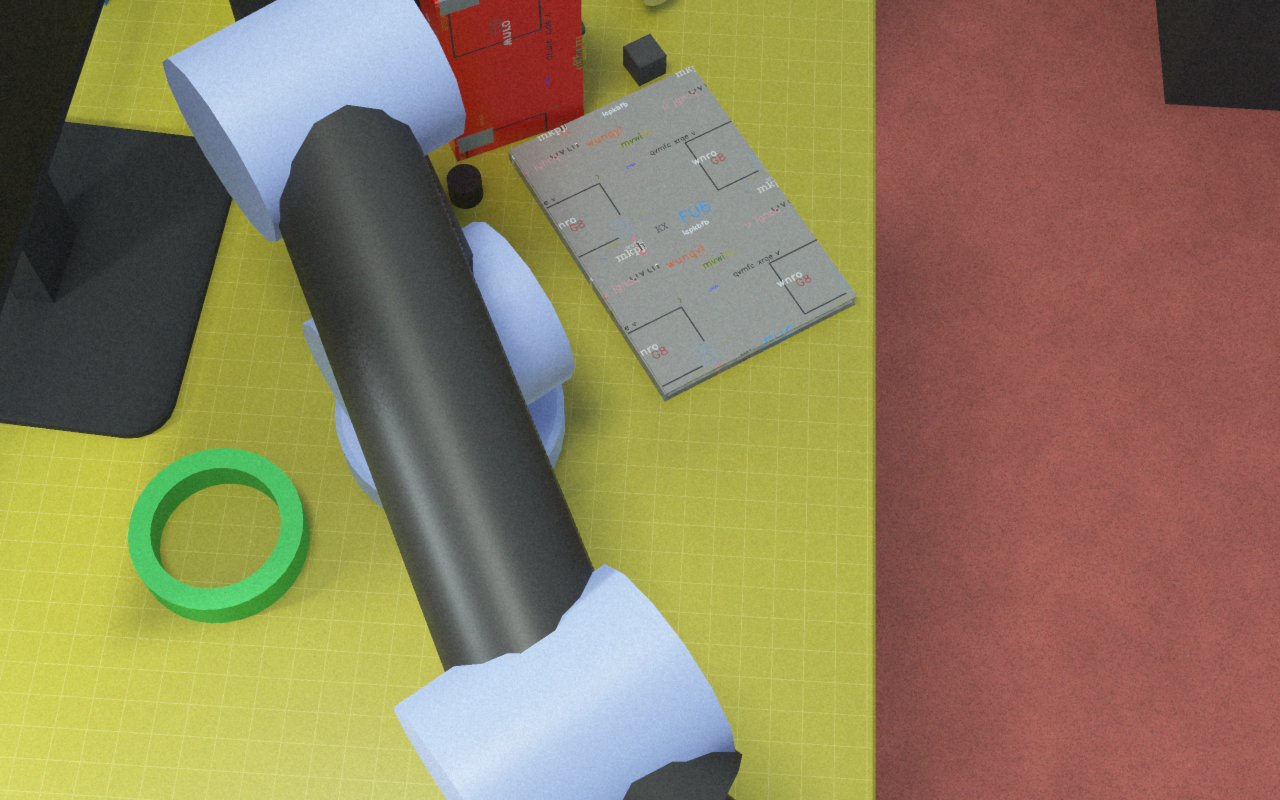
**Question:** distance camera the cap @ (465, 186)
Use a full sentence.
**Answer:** The depth of the cap @ (465, 186) is 111.0cm.

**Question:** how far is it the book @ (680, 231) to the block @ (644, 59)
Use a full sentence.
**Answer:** distance from the book @ (680, 231) to the block @ (644, 59) is roughly 13.2cm

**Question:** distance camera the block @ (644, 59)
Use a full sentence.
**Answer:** The camera is separated from the block @ (644, 59) by 115.4cm.

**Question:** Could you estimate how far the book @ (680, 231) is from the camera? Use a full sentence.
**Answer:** From the lens, the book @ (680, 231) is about 110.8cm away.

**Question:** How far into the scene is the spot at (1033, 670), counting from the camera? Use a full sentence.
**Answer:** Seen from the camera, the spot at (1033, 670) lies at a depth of 183.3cm.

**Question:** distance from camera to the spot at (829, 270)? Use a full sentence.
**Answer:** The picture puts the spot at (829, 270) at a depth of 109.7cm.

